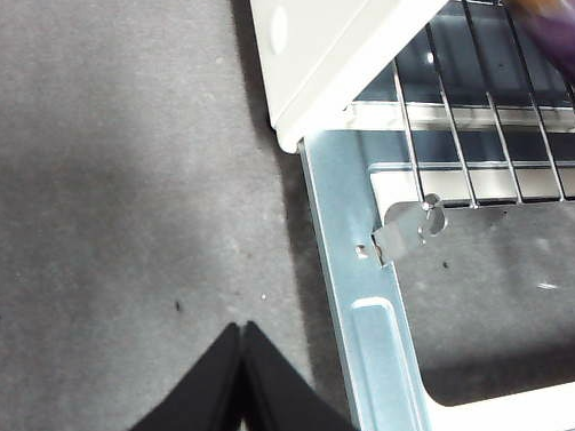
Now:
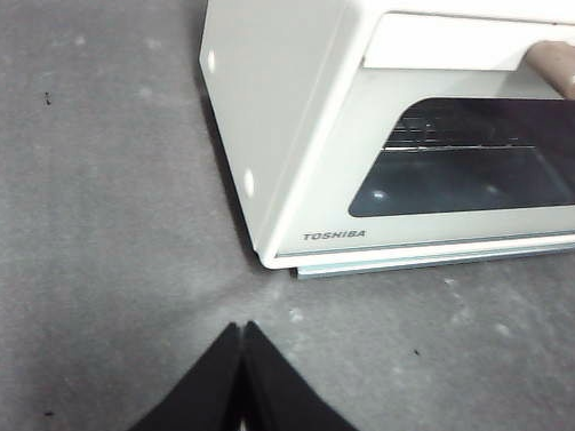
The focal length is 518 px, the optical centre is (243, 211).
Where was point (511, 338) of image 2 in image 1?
[549, 255]
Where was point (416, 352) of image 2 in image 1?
[445, 265]
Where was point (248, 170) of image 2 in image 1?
[280, 12]
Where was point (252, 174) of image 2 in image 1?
[285, 19]
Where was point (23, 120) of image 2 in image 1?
out of view
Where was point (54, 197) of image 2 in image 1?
out of view
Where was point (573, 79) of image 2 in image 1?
out of view
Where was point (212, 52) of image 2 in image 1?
out of view
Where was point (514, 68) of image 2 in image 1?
out of view
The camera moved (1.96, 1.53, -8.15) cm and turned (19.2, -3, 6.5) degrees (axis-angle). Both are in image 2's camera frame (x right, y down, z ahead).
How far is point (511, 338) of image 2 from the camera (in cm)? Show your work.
Same point in image 1: (549, 255)
Lens distortion: small
With the camera's turn undone = (549, 255) rotated by (-19.2, 3, -6.5) degrees = (627, 404)
Parallax in x = 627 - 511 = 116 px
Pixels from centre = 627 - 243 = 384 px
Depth = (focal length * move right - pixels from centre * move ahead) / parallax = (518 * 1.96 - 384 * (-8.15)) / 116 = (1015.28 - (-3129.6)) / 116 = 4144.88 / 116 = 35.7 cm
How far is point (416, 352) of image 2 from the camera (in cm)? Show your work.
Same point in image 1: (445, 265)
Lens distortion: small
With the camera's turn undone = (445, 265) rotated by (-19.2, 3, -6.5) degrees = (513, 428)
Parallax in x = 513 - 416 = 97 px
Pixels from centre = 513 - 243 = 270 px
Depth = (focal length * move right - pixels from centre * move ahead) / parallax = (518 * 1.96 - 270 * (-8.15)) / 97 = (1015.28 - (-2200.5)) / 97 = 3215.78 / 97 = 33.2 cm
